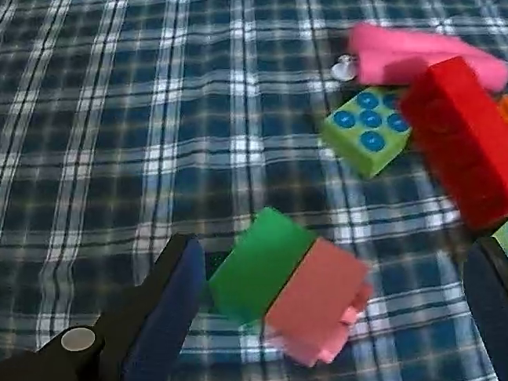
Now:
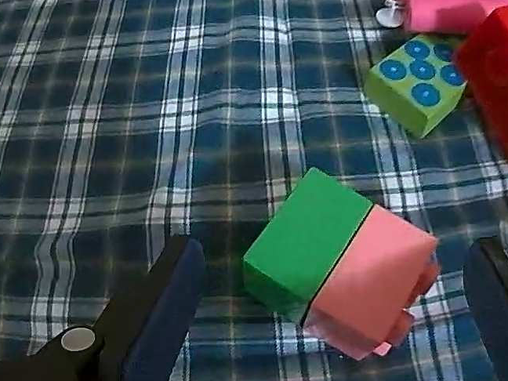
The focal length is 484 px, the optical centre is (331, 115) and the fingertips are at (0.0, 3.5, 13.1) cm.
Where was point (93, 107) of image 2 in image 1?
[87, 151]
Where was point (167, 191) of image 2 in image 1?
[151, 225]
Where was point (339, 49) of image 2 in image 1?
[300, 100]
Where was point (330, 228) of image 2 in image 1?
[282, 257]
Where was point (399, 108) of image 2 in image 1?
[349, 153]
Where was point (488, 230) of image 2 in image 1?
[427, 257]
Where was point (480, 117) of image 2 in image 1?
[424, 159]
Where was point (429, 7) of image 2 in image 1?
[378, 62]
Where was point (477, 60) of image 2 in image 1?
[419, 110]
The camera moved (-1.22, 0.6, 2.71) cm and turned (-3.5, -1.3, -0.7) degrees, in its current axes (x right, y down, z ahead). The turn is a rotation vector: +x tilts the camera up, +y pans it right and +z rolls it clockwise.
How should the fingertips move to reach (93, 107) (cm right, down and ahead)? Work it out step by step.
In image 1: (87, 151)
Lens distortion: too large to triangulate
Estimated depth ≈ 16.8 cm
Right of the camera ≈ -9.0 cm
Down from the camera ≈ -0.3 cm
Offset = (right, down, depth) - fingertips = (-9.0, -0.3, 16.8) - (0.0, 3.5, 13.1) = (-9.0, -3.8, 3.7) cm
Between the fingers? no
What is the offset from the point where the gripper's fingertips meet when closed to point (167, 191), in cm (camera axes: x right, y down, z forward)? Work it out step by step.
In image 1: (151, 225)
Lens distortion: too large to triangulate
Estimated depth ≈ 15.0 cm
Right of the camera ≈ -5.3 cm
Down from the camera ≈ 2.5 cm
Offset = (right, down, depth) - fingertips = (-5.3, 2.5, 15.0) - (0.0, 3.5, 13.1) = (-5.3, -1.0, 1.9) cm
Between the fingers? no
